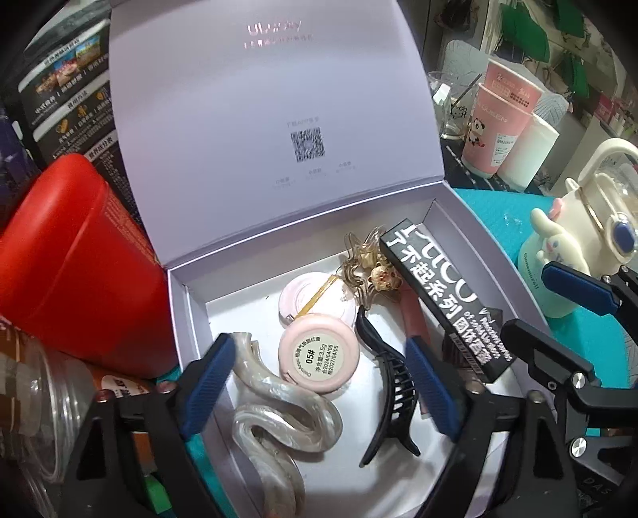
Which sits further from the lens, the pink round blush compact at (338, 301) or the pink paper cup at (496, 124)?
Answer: the pink paper cup
